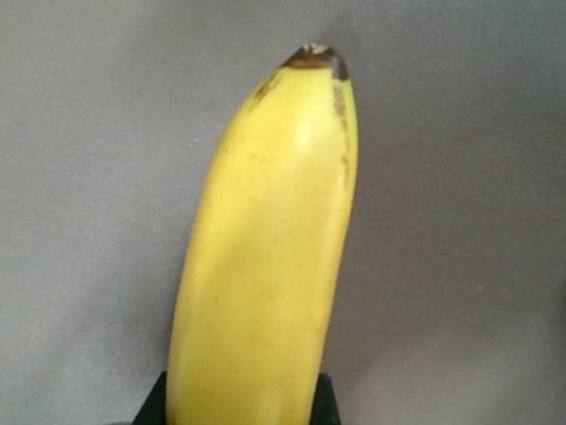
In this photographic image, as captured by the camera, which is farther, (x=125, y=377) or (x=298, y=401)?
(x=125, y=377)

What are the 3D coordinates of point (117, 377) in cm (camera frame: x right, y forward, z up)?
(-5.5, 17.4, -5.5)

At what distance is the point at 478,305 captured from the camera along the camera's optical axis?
167mm

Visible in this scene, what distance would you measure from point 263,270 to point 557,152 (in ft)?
0.340

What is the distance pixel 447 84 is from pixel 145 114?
91 mm

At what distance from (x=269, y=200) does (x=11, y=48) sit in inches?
4.18

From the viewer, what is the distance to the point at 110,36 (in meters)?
0.160

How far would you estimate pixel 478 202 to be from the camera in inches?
6.41

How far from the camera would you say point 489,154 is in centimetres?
16.1

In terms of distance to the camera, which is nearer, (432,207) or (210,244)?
(210,244)

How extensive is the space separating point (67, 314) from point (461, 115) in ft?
0.456

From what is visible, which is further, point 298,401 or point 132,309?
point 132,309

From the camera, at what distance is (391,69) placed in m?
0.158

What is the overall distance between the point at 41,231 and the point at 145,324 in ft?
0.147

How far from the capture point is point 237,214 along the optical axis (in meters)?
0.112

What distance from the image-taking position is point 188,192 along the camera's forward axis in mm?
165

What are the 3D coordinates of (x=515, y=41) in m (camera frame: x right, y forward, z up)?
(0.068, 0.156, 0.050)

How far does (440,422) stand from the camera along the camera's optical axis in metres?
0.173

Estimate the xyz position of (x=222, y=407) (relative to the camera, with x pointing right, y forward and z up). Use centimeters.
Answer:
(-1.3, 11.5, -4.3)

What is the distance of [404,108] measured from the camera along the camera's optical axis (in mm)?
160
